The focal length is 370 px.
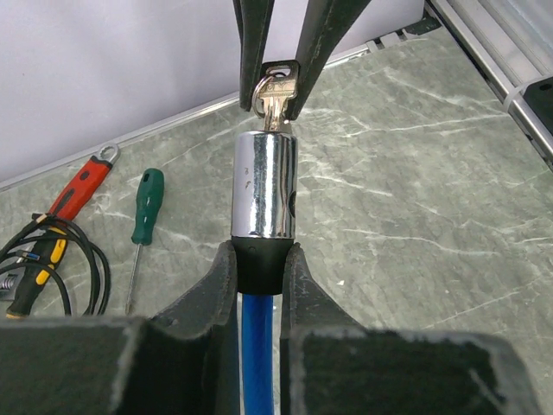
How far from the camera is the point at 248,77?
0.498 feet

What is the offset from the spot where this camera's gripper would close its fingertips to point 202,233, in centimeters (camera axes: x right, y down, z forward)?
(-7.5, 1.0, 24.8)

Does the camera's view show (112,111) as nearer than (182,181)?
No

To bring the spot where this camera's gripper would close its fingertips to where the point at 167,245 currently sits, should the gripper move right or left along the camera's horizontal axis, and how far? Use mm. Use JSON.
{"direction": "left", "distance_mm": 114}

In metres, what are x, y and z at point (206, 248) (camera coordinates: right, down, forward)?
(-0.073, 0.043, 0.388)

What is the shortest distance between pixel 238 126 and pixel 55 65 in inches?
8.78

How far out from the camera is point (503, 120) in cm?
36.5

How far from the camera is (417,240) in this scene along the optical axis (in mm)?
334

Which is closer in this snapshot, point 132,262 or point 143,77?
point 132,262

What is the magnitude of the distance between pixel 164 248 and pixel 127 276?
48 millimetres

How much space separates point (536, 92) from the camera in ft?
1.18

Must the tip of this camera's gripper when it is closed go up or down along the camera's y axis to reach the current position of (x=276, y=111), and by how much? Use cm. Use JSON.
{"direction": "up", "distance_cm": 5.7}

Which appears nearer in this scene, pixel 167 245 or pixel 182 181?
pixel 167 245

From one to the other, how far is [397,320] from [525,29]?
351 millimetres

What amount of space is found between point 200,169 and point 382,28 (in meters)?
0.30

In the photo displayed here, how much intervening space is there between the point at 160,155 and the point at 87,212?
111 mm

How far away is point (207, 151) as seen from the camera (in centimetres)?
44.7

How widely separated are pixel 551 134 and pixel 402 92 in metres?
0.15

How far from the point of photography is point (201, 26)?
0.43 m

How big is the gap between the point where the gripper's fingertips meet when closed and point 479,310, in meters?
0.23

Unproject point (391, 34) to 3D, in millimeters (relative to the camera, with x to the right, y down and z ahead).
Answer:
(150, -226, 483)

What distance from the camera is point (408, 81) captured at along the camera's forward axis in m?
0.42

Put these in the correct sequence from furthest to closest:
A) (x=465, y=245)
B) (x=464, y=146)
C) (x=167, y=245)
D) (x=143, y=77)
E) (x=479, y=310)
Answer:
(x=143, y=77), (x=167, y=245), (x=464, y=146), (x=465, y=245), (x=479, y=310)

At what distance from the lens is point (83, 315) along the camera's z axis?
36.9 centimetres

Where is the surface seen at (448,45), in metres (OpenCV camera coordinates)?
(0.199, -0.187, 0.426)

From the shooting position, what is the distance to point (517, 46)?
1.302 feet

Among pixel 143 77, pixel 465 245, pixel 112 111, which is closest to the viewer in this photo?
pixel 465 245
